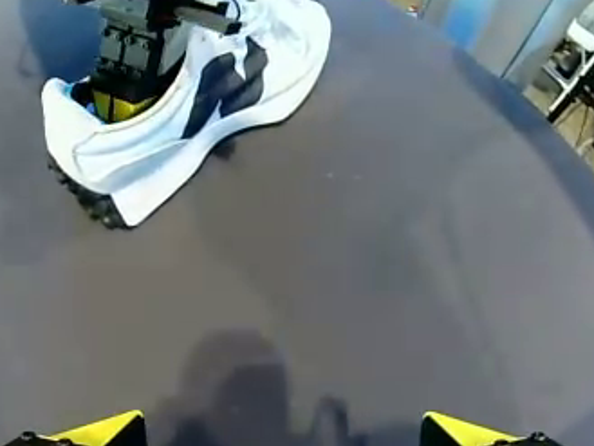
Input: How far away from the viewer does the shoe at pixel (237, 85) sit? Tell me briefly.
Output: 274 mm.
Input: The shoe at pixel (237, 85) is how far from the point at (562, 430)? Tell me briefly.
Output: 394 mm
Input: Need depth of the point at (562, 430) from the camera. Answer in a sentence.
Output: That's 236 mm.
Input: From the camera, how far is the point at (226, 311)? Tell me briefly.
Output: Somewhere near 258 mm.
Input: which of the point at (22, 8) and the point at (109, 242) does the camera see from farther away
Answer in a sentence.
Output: That would be the point at (22, 8).
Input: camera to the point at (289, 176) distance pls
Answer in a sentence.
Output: The point at (289, 176) sits about 311 mm away.
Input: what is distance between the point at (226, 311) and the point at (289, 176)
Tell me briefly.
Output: Approximately 121 mm.
